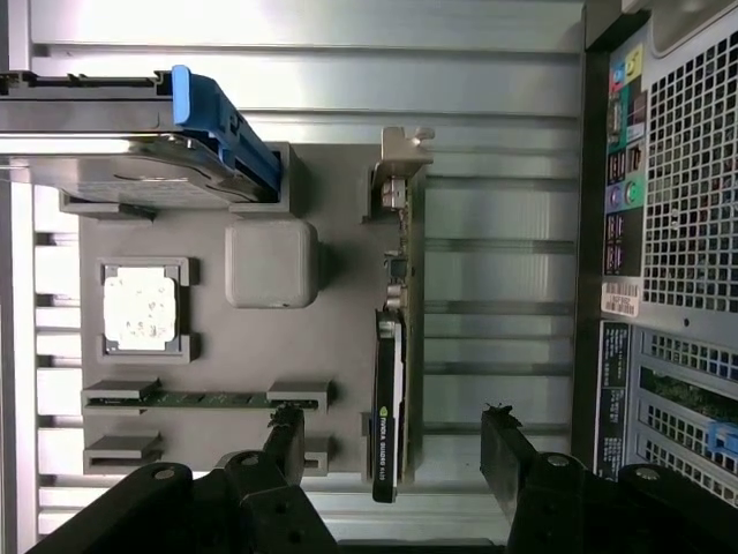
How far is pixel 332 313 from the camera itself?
11.26 inches

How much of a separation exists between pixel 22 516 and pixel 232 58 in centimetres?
33.3

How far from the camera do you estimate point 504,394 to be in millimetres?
294

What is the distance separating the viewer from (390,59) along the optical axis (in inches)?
11.20

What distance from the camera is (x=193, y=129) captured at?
0.431ft

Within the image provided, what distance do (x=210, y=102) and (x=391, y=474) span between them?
176 mm

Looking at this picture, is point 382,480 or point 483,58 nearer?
point 382,480

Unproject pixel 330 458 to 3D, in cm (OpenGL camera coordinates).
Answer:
(-2.4, -11.3, -29.0)

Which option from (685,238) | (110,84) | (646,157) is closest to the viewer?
(110,84)

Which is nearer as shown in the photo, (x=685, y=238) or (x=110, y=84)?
(x=110, y=84)

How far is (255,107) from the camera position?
0.29m

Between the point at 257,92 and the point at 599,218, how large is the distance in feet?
0.74

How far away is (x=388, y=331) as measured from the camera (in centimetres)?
21.5

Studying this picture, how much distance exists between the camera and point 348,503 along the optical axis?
0.977ft

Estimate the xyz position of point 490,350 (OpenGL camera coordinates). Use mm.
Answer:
(79, -44, -293)

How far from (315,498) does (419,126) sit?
0.25m

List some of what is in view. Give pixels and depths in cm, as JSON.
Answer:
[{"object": "silver bracket", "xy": [400, 173], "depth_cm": 19.2}, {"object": "grey holder tray", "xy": [336, 346], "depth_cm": 28.7}, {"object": "gpu", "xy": [389, 392], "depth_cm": 21.2}]

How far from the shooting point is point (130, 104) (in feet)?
0.44
